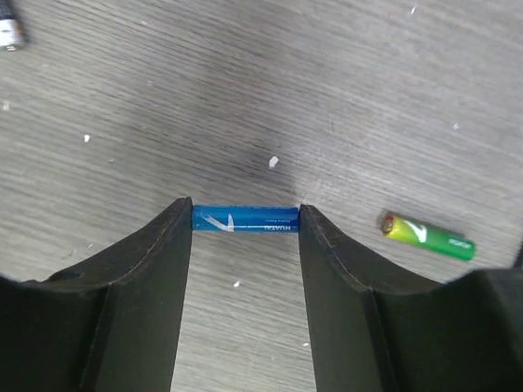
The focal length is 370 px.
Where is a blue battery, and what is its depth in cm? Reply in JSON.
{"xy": [272, 219], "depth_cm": 14.4}
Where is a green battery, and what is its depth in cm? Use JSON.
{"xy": [415, 233], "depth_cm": 16.1}
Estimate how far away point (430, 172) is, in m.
0.16
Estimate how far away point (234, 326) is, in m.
0.18
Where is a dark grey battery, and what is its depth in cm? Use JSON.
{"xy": [4, 29], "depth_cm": 13.5}
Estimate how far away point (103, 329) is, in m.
0.06
